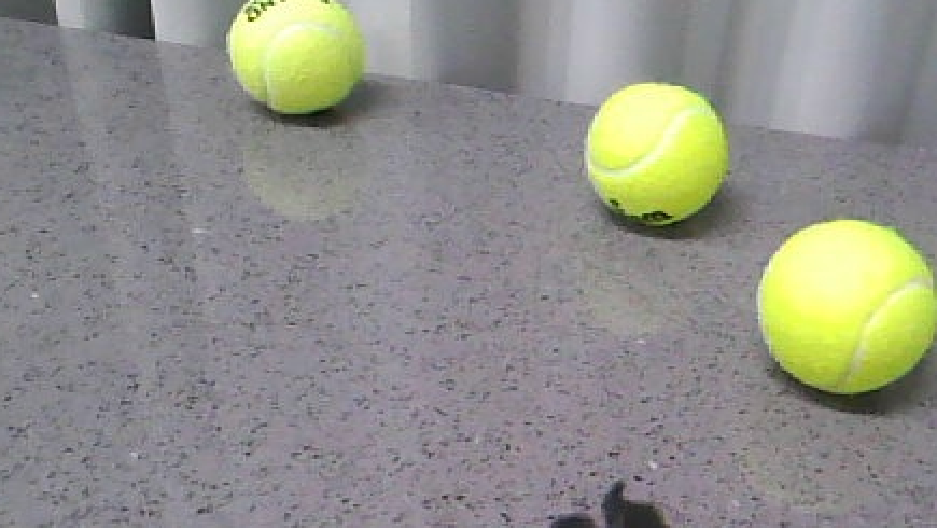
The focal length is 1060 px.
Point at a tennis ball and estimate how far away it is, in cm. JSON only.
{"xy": [845, 292], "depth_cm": 38.4}
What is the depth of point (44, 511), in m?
0.332
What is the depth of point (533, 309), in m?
0.446
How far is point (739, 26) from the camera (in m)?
0.627
